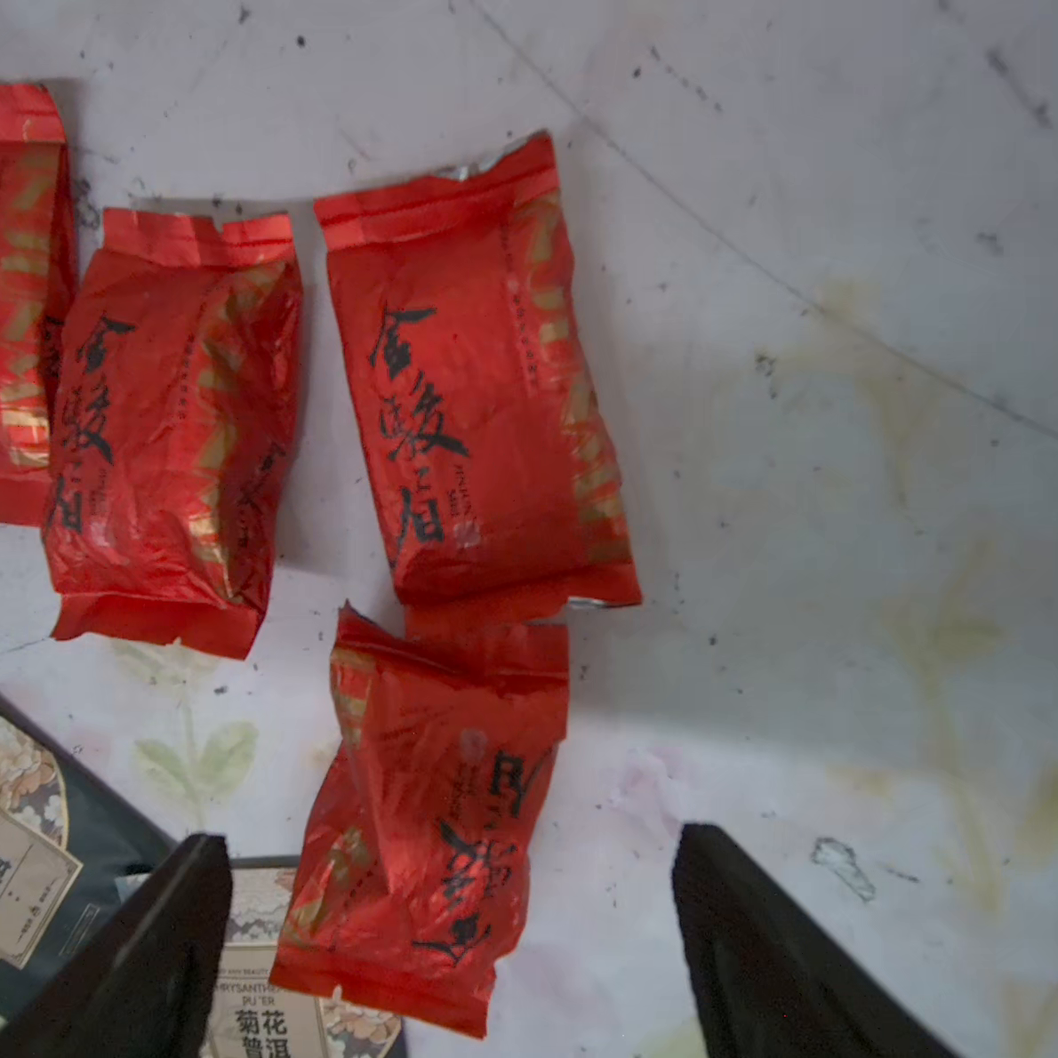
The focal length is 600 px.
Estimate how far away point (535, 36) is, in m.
0.142
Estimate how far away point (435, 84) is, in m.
0.147
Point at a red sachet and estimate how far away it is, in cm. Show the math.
Position in the image: (433, 785)
Edges: (389, 1010), (457, 647)
Size in the image = √((457 − 389)² + (1010 − 647)²) = 369 px
Physical size ≈ 8.5 cm
Depth = focal length × physical size / size in the image = 600 × 8.5 / 369 = 13.8 cm
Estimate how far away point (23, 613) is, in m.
0.176
